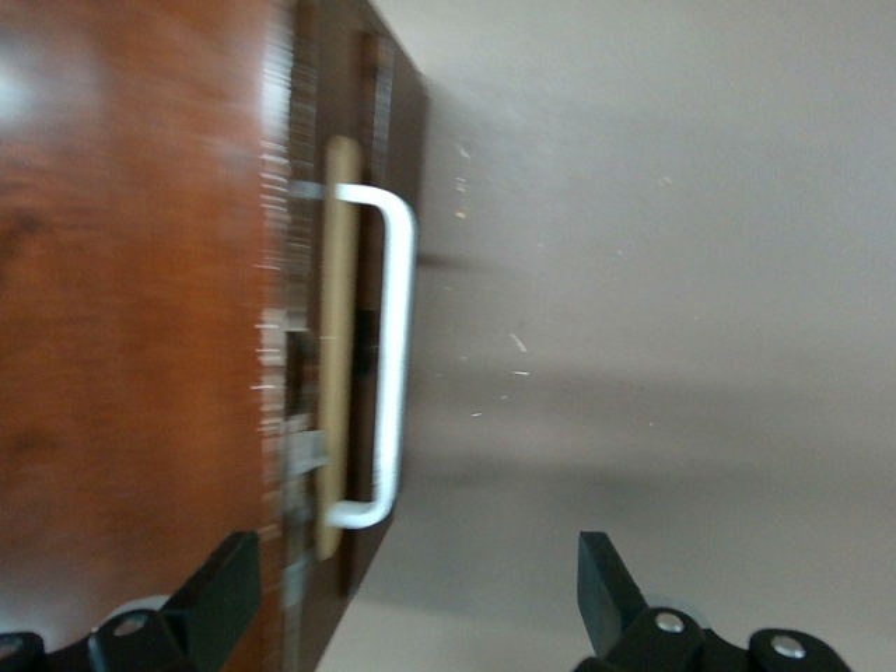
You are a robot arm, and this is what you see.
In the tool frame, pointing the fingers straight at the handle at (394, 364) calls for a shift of 16 millimeters left and 45 millimeters up.
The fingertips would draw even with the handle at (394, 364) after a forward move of 86 millimeters.
